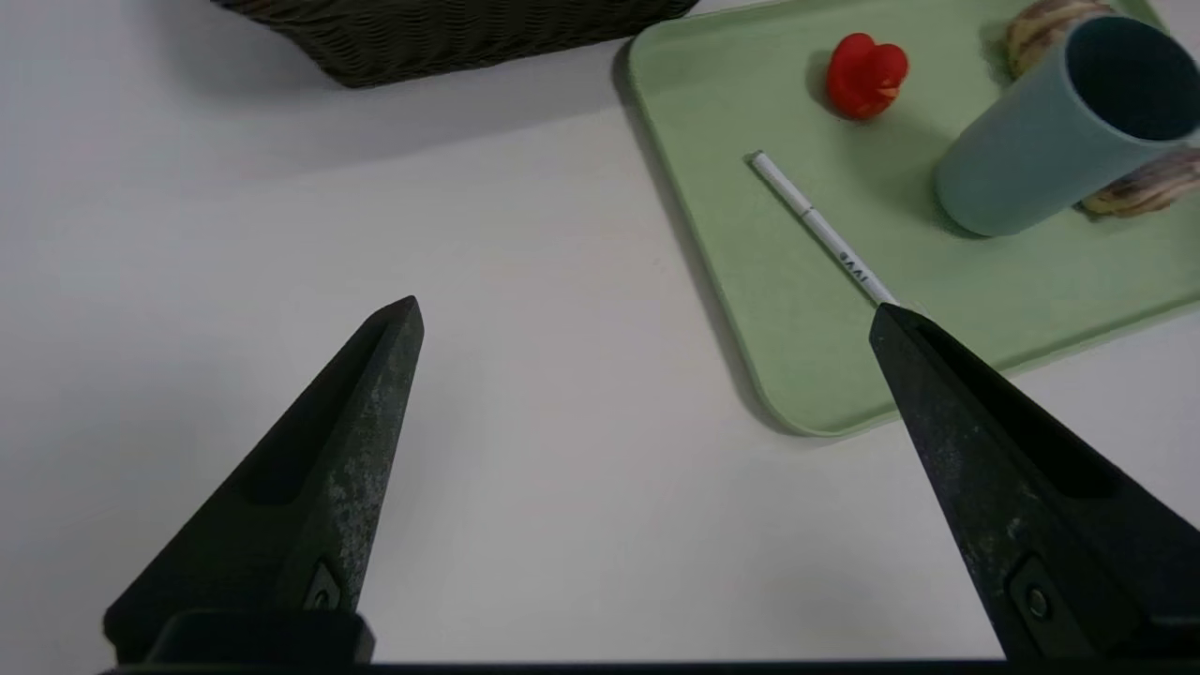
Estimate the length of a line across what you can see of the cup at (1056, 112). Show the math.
Actual size ≈ 6.8 cm
Opposite edges: (1032, 68), (1099, 189)
Size in pixels = √((1099 − 1032)² + (189 − 68)²) = 138 px
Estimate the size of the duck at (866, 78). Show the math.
Actual size ≈ 4.3 cm
Opposite edges: (831, 62), (898, 93)
Size in pixels = √((898 − 831)² + (93 − 62)²) = 74 px
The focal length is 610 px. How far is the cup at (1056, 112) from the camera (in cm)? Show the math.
Distance from the camera = focal length × actual size ÷ size in pixels = 610 × 6.8 ÷ 138 = 30.1 cm
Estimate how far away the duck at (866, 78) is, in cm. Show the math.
Distance from the camera = focal length × actual size ÷ size in pixels = 610 × 4.3 ÷ 74 = 35.4 cm
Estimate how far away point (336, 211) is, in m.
0.330
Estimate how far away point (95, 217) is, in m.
0.316
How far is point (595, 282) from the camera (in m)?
0.331
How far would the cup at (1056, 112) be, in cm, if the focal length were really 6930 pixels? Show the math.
Distance from the camera = focal length × actual size ÷ size in pixels = 6930 × 6.8 ÷ 138 = 341.5 cm
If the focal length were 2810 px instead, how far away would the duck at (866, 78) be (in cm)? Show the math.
Distance from the camera = focal length × actual size ÷ size in pixels = 2810 × 4.3 ÷ 74 = 163.3 cm
